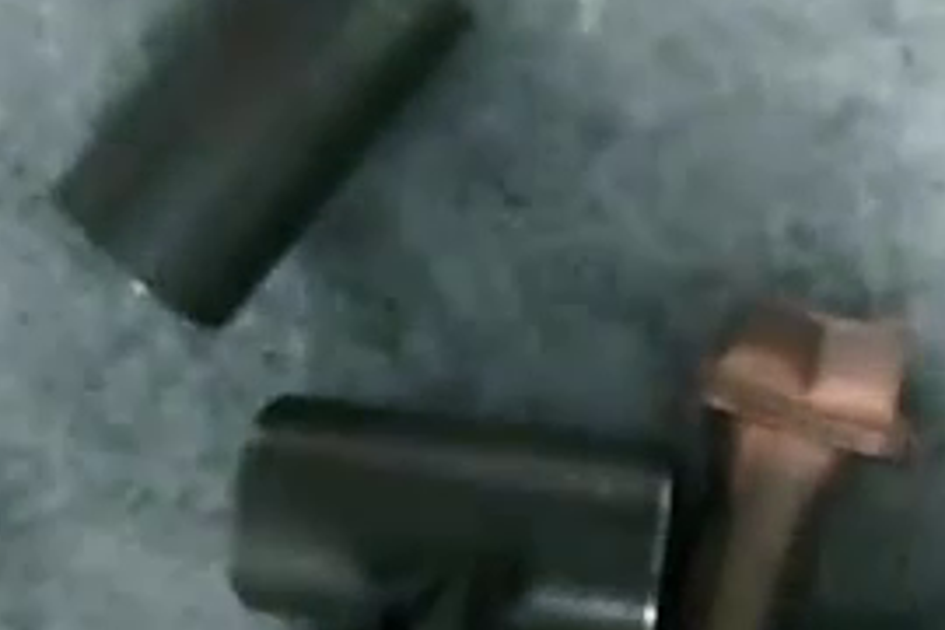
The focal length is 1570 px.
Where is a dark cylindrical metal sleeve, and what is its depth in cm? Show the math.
Location: (313, 40)
Edge pixels: (171, 36), (344, 173)
Size in the image = sqrt((344 - 171)**2 + (173 - 36)**2) = 221 px
Actual size ~ 1.7 cm
Depth = focal length * actual size / size in the image = 1570 * 1.7 / 221 = 12.1 cm
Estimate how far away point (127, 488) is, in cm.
13.2
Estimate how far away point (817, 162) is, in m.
0.127
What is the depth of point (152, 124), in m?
0.119
